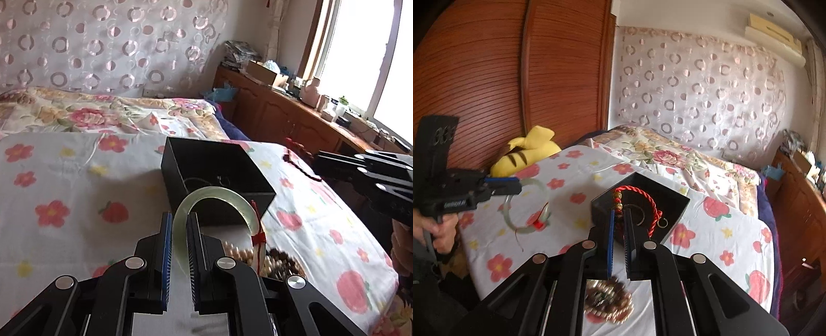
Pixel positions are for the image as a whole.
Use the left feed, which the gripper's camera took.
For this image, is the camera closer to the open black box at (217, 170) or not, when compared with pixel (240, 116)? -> Yes.
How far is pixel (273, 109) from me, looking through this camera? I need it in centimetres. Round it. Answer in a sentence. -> Pixel (273, 109) is at a depth of 172 centimetres.
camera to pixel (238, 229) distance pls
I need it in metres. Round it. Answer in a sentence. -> Pixel (238, 229) has a depth from the camera of 0.30 metres.
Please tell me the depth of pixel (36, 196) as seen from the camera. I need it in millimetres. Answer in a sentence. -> Pixel (36, 196) lies at roughly 227 millimetres from the camera.
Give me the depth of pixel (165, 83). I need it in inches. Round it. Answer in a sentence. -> From the viewpoint of this photo, pixel (165, 83) is 82 inches away.
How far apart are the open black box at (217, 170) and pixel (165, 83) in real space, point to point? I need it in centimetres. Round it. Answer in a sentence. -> Measured point to point, the open black box at (217, 170) and pixel (165, 83) are 195 centimetres apart.
